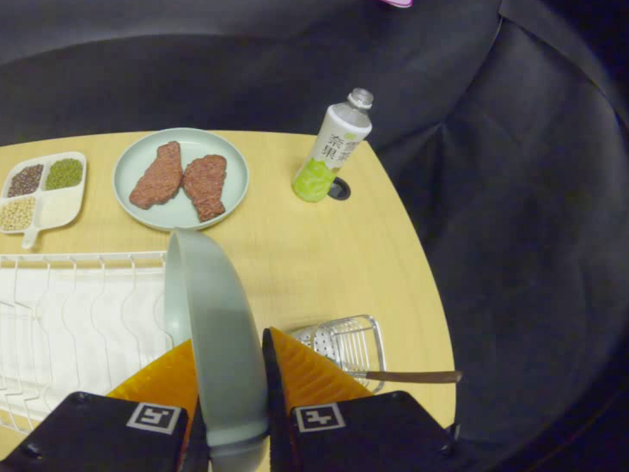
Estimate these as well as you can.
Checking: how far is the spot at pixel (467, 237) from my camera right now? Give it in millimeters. about 798mm
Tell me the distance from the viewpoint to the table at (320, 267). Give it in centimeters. about 40.1cm
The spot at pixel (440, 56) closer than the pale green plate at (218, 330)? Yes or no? no
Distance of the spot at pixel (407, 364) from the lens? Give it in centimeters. about 36.4cm
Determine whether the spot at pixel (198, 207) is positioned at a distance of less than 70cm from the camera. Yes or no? yes
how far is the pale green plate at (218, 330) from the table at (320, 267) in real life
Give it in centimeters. about 30.9cm
